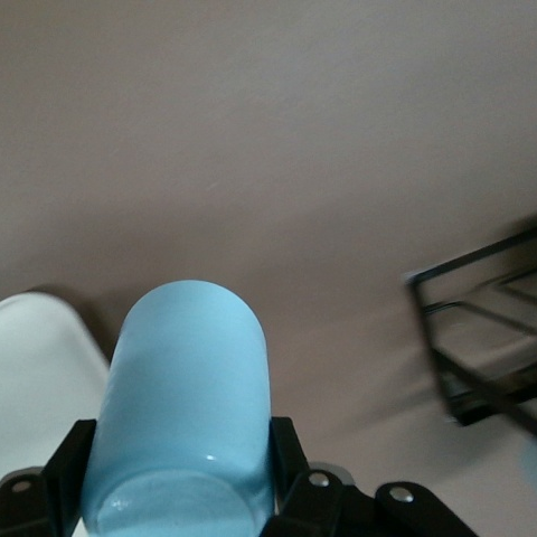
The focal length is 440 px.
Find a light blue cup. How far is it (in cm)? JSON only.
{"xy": [179, 469], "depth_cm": 11.4}
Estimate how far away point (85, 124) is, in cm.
27.7
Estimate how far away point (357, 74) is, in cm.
28.3
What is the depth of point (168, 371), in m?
0.142
